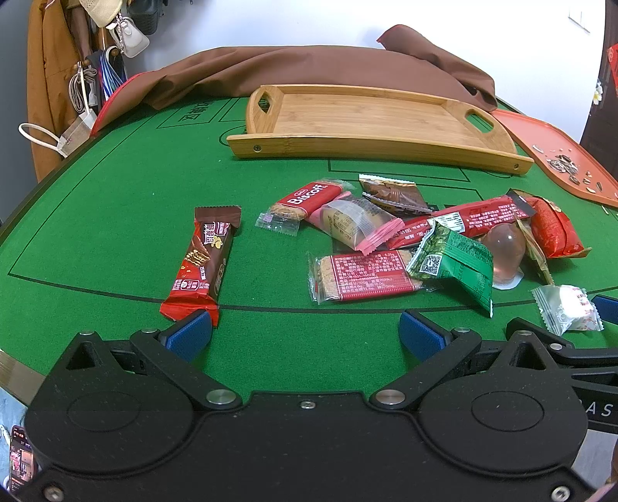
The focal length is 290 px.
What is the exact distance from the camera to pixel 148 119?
1.439 feet

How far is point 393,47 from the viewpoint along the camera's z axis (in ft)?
2.171

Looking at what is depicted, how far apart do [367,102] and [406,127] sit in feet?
0.384

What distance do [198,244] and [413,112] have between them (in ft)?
1.293

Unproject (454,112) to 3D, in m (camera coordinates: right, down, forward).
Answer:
(0.260, -0.232, 0.427)

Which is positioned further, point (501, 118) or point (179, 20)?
point (179, 20)

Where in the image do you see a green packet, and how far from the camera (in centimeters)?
(456,263), 16.1 centimeters

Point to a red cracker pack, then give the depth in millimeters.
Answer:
(367,276), 174 millimeters

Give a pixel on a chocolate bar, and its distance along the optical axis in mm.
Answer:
(203, 263), 169 mm

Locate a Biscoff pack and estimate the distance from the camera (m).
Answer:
[309,199], 0.220 m

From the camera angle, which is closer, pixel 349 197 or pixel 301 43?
pixel 349 197

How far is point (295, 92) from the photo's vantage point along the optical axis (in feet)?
1.522

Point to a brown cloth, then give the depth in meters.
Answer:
[309, 66], 0.467 meters

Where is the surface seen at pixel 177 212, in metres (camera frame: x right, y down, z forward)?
(-0.113, -0.027, 0.232)

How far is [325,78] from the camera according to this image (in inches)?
18.47

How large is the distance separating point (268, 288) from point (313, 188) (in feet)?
0.330

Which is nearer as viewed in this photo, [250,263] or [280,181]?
[250,263]

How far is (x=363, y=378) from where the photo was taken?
0.435 feet

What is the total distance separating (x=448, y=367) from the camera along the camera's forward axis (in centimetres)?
7.0

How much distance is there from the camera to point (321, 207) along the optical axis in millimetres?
210

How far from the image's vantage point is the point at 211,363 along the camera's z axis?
137 millimetres

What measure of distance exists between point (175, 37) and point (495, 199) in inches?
46.00
